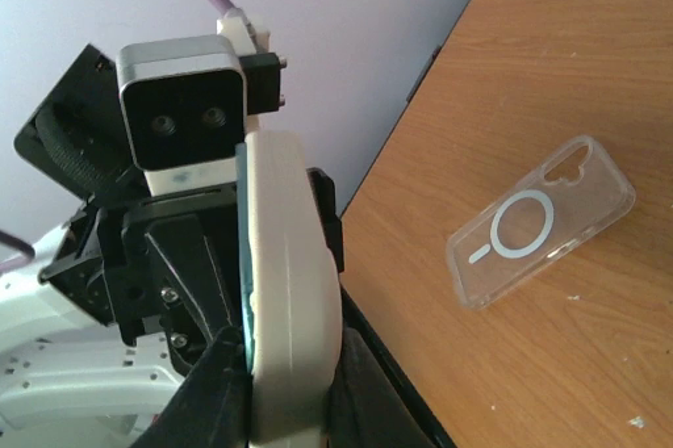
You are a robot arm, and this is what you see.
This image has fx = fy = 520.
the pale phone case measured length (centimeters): 15
